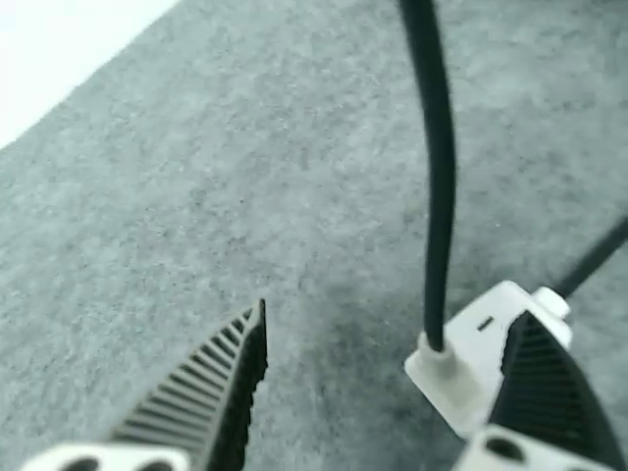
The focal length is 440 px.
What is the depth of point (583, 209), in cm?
16.4
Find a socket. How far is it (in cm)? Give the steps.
Pixel: (476, 358)
Edge pixels: (429, 400), (549, 290)
Apparent size = sqrt((549 - 429)**2 + (400 - 290)**2) = 163 px
Actual size ~ 5.7 cm
Depth = focal length * actual size / apparent size = 440 * 5.7 / 163 = 15.4 cm
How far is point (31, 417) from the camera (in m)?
0.199
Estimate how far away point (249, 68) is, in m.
0.229
